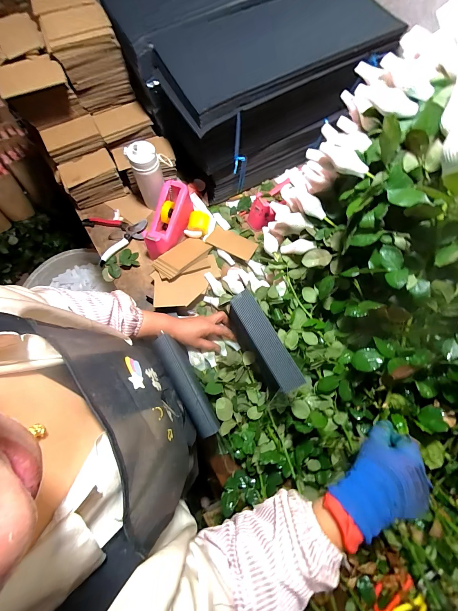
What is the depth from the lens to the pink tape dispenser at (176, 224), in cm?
72.4
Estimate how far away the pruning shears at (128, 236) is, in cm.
76.3
